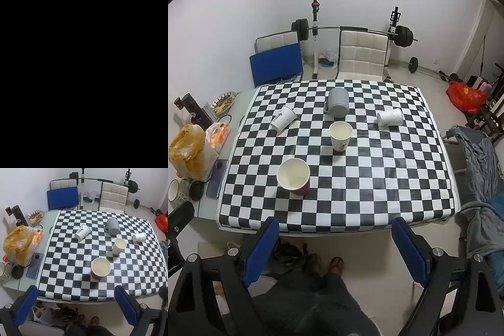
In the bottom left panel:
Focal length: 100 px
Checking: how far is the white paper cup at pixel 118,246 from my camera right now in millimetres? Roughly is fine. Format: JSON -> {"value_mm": 492}
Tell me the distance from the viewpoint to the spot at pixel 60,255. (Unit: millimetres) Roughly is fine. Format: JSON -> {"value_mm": 534}
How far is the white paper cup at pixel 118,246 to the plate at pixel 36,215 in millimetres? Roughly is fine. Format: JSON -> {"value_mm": 697}
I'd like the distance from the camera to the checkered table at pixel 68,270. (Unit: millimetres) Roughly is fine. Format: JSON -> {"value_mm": 485}
